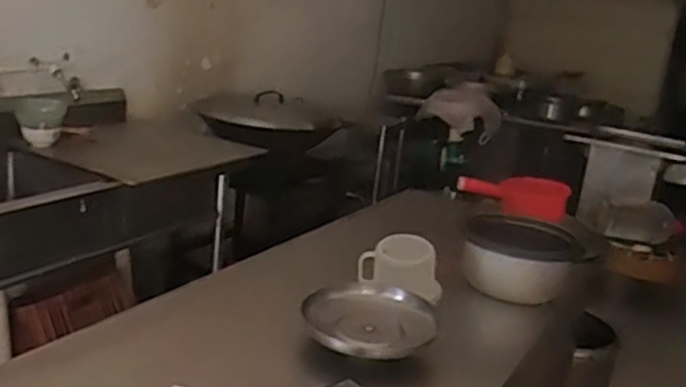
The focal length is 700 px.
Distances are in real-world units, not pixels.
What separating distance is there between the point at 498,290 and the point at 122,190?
102.2 centimetres

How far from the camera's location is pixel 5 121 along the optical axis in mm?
2156

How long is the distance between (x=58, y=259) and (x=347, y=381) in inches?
44.18

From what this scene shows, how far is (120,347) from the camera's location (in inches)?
40.56

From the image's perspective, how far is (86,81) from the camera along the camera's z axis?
2487mm

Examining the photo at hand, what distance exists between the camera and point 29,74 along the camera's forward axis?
2.27m

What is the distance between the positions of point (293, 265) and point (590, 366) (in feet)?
3.65

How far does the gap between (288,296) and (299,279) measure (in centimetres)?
7.6

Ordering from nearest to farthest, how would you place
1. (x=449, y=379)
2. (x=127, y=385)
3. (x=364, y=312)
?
(x=127, y=385)
(x=449, y=379)
(x=364, y=312)

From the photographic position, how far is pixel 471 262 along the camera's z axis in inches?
56.27

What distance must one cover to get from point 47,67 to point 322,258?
1.45 meters

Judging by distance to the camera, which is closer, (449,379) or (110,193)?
(449,379)

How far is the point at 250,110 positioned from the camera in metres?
2.85

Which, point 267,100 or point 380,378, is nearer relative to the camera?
point 380,378

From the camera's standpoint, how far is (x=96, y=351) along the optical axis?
1.03m

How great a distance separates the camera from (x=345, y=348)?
42.81 inches

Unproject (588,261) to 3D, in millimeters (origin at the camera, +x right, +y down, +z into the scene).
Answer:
(569, 158, 1613)

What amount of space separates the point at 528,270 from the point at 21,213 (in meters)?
1.17

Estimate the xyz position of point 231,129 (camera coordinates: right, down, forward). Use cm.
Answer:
(-44.5, -25.3, 277.0)

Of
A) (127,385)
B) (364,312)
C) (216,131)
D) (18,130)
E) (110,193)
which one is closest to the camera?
(127,385)

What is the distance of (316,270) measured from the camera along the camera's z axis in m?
1.32

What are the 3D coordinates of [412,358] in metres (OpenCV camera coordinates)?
(0.106, 0.252, 1.067)

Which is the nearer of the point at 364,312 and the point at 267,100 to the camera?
the point at 364,312
